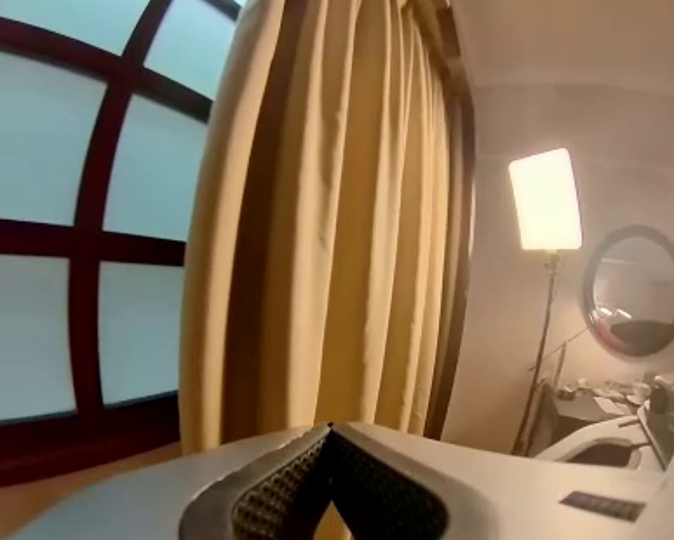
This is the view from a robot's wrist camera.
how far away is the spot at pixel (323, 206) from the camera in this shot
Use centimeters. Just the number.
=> 41.9
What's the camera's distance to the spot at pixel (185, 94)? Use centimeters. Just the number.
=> 34.5
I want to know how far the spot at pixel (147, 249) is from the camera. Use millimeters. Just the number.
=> 333
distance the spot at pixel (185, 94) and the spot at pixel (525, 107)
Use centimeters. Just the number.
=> 198.6
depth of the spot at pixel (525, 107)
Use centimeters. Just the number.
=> 139.8
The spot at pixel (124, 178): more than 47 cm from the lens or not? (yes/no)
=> no
